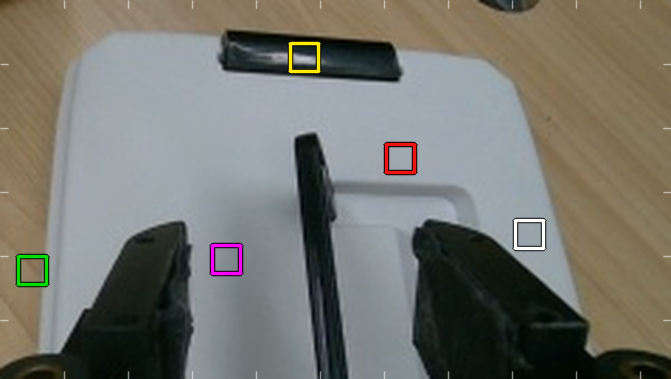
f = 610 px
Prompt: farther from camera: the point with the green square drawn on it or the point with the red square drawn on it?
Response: point with the red square drawn on it

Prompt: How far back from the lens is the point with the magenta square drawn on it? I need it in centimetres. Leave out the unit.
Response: 19

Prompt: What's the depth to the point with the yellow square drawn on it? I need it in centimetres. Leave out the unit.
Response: 23

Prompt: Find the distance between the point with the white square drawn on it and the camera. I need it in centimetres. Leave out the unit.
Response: 23

